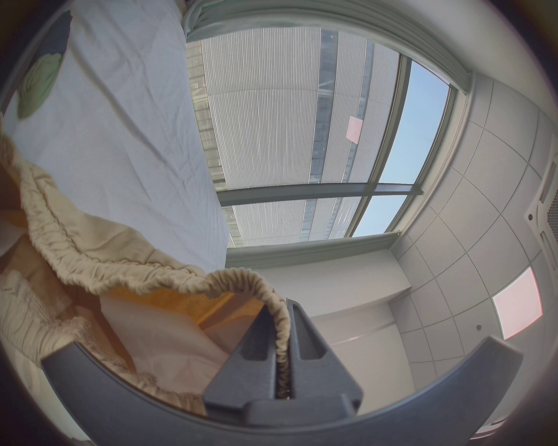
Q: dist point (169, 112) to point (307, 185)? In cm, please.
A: 129.4
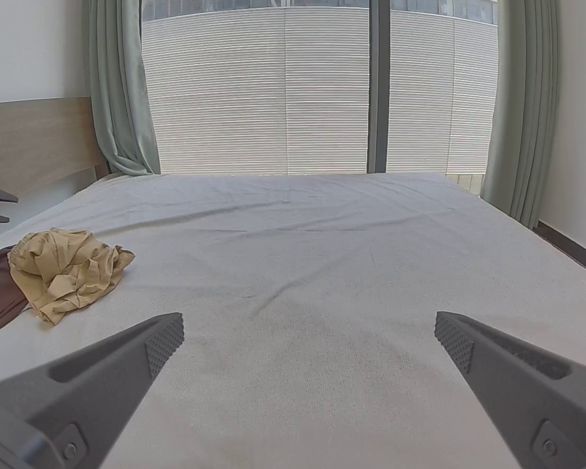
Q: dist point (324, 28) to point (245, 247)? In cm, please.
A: 130.0
